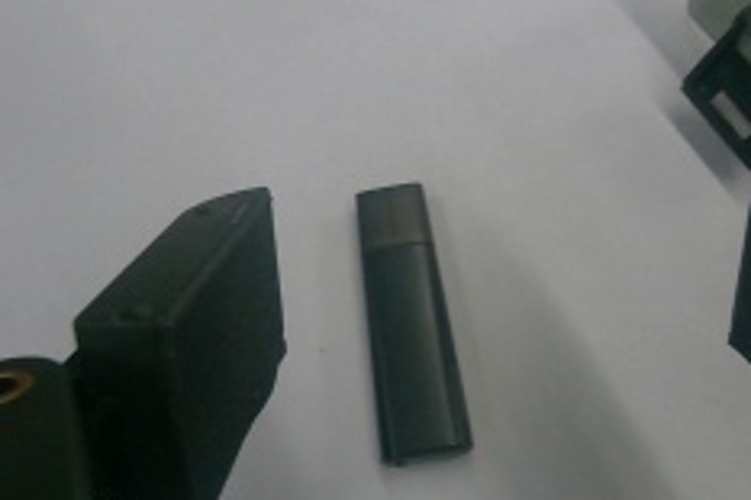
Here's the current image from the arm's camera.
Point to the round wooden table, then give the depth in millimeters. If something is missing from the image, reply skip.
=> skip
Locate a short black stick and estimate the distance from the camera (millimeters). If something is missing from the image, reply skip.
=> 410,324, 147 millimetres
